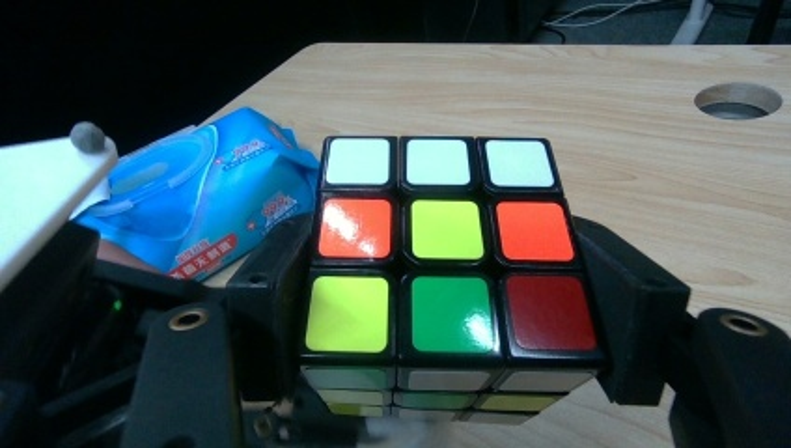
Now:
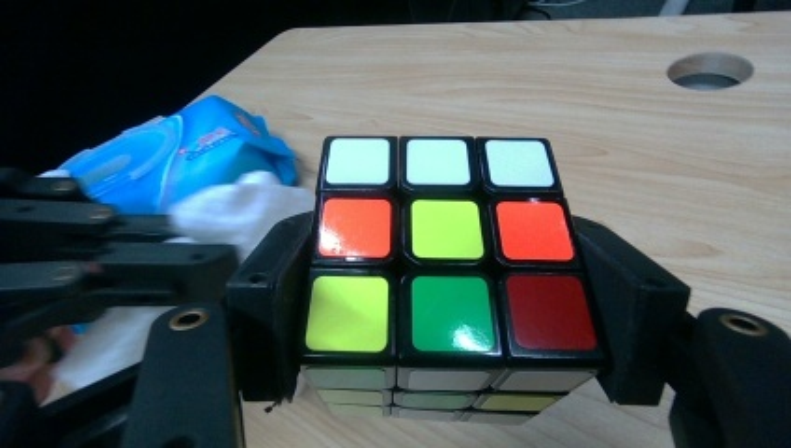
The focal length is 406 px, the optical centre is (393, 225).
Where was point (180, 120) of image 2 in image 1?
[215, 131]
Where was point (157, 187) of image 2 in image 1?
[194, 196]
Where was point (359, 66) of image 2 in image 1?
[385, 82]
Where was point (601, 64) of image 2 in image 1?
[628, 90]
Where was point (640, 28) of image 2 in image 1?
[666, 56]
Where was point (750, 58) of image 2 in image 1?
[779, 90]
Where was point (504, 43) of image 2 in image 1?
[530, 66]
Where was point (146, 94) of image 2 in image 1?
[170, 101]
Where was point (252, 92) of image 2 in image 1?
[280, 104]
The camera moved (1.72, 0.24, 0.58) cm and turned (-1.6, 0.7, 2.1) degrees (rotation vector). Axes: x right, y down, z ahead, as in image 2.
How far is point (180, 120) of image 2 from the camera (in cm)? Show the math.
In image 1: (215, 131)
Lens distortion: small
Without the rotation = (215, 131) rotated by (1.6, -0.7, -2.1) degrees = (204, 125)
Shift in x = 204 − 180 = 24 px
Pixels from centre = 204 − 393 = -189 px
Depth = (focal length × move right − pixels from centre × move ahead) / shift = (406 × 1.72 − (-189) × 0.58) / 24 = (698.32 − (-109.62)) / 24 = 807.94 / 24 = 33.7 cm
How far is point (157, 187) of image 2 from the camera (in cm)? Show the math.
In image 1: (194, 196)
Lens distortion: small
Without the rotation = (194, 196) rotated by (1.6, -0.7, -2.1) degrees = (186, 192)
Shift in x = 186 − 157 = 29 px
Pixels from centre = 186 − 393 = -207 px
Depth = (focal length × move right − pixels from centre × move ahead) / shift = (406 × 1.72 − (-207) × 0.58) / 29 = (698.32 − (-120.06)) / 29 = 818.38 / 29 = 28.2 cm
